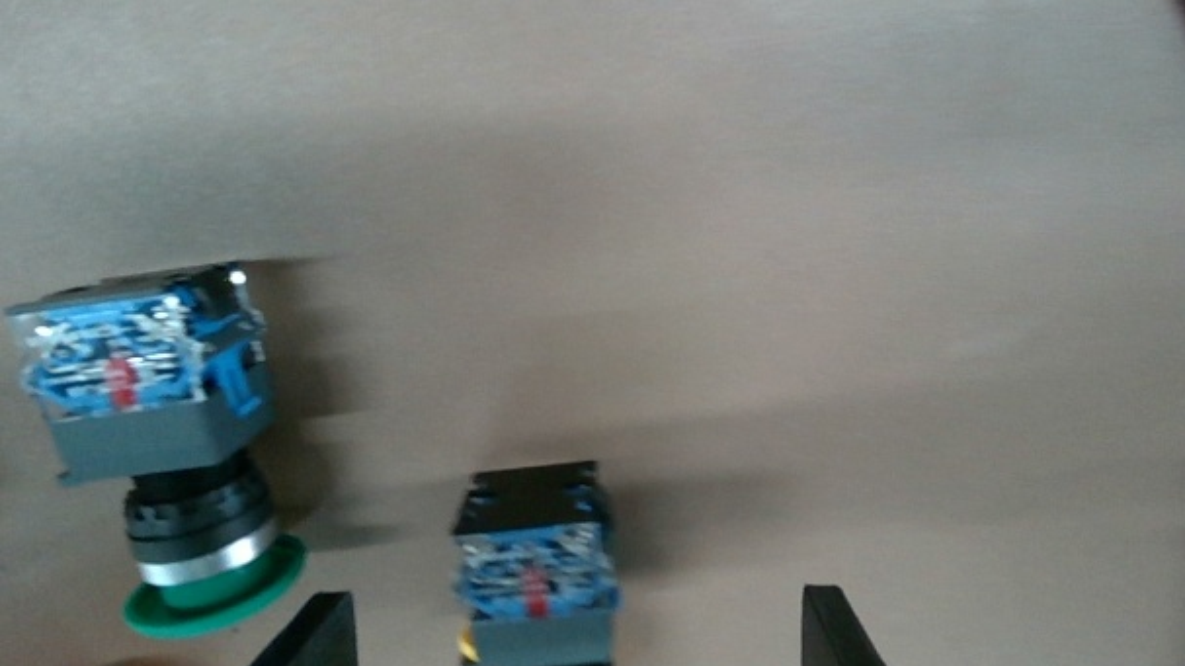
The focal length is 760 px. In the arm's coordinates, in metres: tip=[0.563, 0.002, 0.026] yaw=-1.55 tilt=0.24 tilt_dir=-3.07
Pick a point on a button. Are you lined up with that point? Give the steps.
Button: pixel (537, 594)
Where the gripper would land: (585, 582)
Offset right in the image ≈ -0.011 m
Offset up in the image ≈ -0.003 m
Image right, in the arm's axes = (cos(yaw), sin(yaw)) = (cos(-1.55), sin(-1.55)) = (0.021, -1.000)
Image up, in the arm's axes = (-sin(yaw), cos(yaw)) = (1.000, 0.021)
Move = offset right × image right + offset up × image up = -0.011 × (0.021, -1.000) + (-0.003) × (1.000, 0.021) = (-0.003, 0.011) m
Target = tip + move = (0.563, 0.002) + (-0.003, 0.011) = (0.560, 0.013) m
Distance to move = √((-0.003)² + 0.011²) = 0.011 m
Lined up (within 0.02 m)? 0.011 < 0.02, so yes
